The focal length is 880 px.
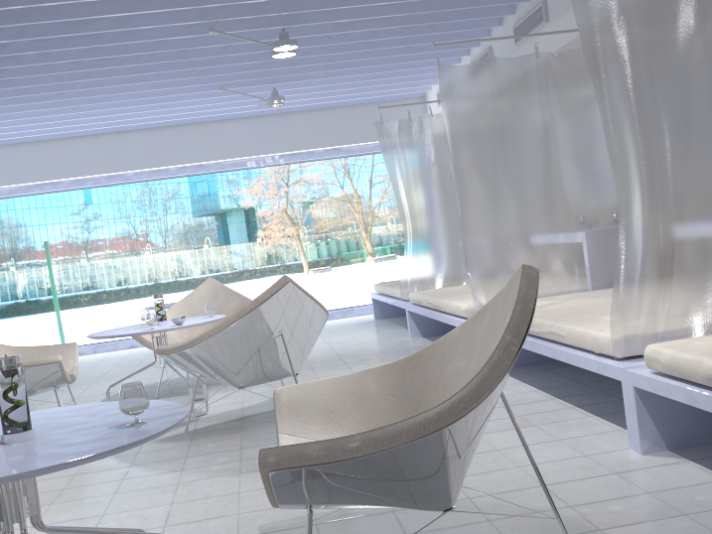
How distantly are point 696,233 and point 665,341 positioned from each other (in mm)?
450

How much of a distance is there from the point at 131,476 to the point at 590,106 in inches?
135

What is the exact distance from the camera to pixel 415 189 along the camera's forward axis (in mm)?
7520

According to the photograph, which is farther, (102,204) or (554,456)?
(102,204)

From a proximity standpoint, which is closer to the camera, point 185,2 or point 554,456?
point 554,456

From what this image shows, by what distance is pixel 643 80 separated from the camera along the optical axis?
3.09 metres

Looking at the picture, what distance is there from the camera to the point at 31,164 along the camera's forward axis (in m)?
9.82

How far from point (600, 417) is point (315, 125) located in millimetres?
7031

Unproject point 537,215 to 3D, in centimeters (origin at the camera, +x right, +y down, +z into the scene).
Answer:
(110, -31, 534)

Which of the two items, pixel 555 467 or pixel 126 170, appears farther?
pixel 126 170

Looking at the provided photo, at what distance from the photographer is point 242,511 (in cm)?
303

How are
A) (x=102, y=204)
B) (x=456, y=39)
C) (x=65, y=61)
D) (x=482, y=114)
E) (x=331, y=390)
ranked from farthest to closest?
(x=102, y=204) → (x=456, y=39) → (x=65, y=61) → (x=482, y=114) → (x=331, y=390)

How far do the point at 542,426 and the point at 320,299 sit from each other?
27.6 feet

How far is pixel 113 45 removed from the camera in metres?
6.48

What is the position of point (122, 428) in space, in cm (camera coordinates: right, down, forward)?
(-51, 35, 193)

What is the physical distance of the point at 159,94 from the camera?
8.23 metres

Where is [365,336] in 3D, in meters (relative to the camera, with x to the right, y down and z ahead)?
(0.09, 0.64, 8.06)

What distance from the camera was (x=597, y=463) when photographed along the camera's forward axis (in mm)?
3044

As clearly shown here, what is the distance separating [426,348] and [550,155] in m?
3.07

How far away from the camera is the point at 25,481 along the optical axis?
6.50 feet

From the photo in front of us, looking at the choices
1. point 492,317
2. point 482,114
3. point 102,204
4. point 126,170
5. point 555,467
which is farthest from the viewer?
point 102,204

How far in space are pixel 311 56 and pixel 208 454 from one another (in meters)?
4.26

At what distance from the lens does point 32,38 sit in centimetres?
574
